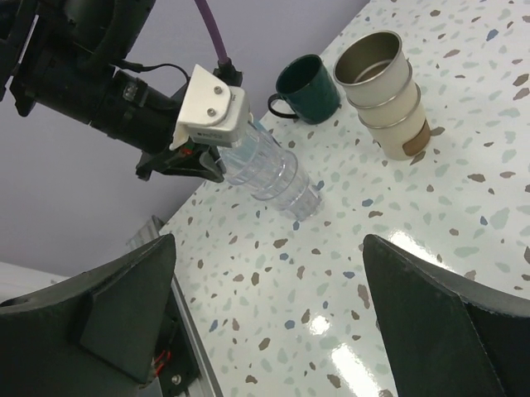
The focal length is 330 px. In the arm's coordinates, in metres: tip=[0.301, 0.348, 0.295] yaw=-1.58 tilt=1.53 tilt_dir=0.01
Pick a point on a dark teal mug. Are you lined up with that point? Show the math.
Dark teal mug: at (299, 91)
Spot straight below the gripper: (421, 355)
Error right in the picture ≈ -0.062 m
Error up in the picture ≈ 0.380 m
Picture right, in the arm's axes = (cos(yaw), sin(yaw)) = (cos(-1.58), sin(-1.58)) = (-0.009, -1.000)
Picture up, in the arm's axes = (-sin(yaw), cos(yaw)) = (1.000, -0.009)
Move = error right × picture right + error up × picture up = -0.062 × (-0.009, -1.000) + 0.380 × (1.000, -0.009) = (0.381, 0.059) m
Goal = tip + move = (0.301, 0.348) + (0.381, 0.059) = (0.682, 0.407) m
Distance to move = √(0.381² + 0.059²) = 0.386 m
Lined up (within 0.02 m)? 0.386 ≥ 0.02, so no
